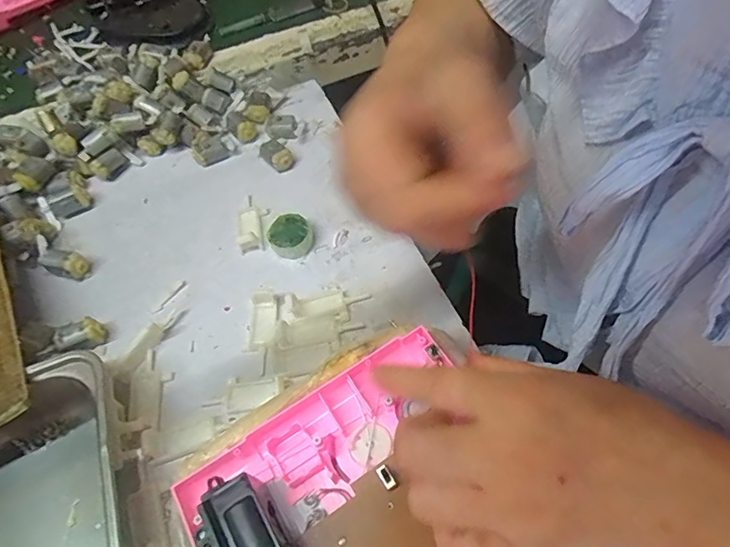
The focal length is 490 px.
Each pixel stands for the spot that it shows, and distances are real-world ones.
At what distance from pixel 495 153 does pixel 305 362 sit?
0.216m

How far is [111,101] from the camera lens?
0.453m

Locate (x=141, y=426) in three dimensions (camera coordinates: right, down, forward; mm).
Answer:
(-137, 95, 312)

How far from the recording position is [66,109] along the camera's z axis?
0.436m

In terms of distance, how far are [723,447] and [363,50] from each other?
47.9cm

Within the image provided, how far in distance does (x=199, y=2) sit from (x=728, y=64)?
0.560 metres

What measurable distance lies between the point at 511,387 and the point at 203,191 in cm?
32.5

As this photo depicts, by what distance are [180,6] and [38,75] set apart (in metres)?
0.162

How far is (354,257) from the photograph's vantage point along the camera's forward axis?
37.8cm

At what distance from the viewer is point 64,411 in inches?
12.60

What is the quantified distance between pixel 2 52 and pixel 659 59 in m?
0.644

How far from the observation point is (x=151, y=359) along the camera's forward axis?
0.348 meters

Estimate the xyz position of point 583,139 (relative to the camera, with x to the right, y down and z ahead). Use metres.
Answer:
(0.118, -0.072, 0.253)

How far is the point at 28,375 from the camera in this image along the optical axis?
30.3cm

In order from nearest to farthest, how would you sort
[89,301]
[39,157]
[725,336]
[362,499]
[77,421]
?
[725,336] → [362,499] → [77,421] → [89,301] → [39,157]

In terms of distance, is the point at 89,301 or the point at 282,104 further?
the point at 282,104

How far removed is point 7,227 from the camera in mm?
383

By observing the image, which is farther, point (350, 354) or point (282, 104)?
point (282, 104)

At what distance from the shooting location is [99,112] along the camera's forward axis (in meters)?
0.451

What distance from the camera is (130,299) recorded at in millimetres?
378

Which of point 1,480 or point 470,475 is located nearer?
point 470,475

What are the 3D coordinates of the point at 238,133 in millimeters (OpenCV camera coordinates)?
(-111, -125, 442)

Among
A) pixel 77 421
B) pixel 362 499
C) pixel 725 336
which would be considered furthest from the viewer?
pixel 77 421
